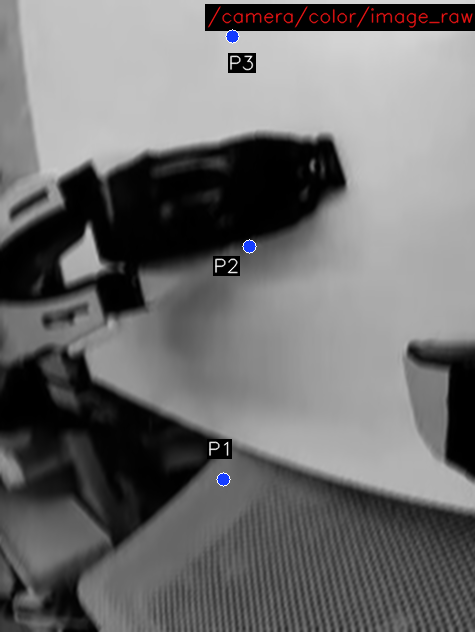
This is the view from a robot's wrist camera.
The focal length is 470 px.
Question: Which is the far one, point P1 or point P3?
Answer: point P1

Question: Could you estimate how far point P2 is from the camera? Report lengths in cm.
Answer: 24.8 cm

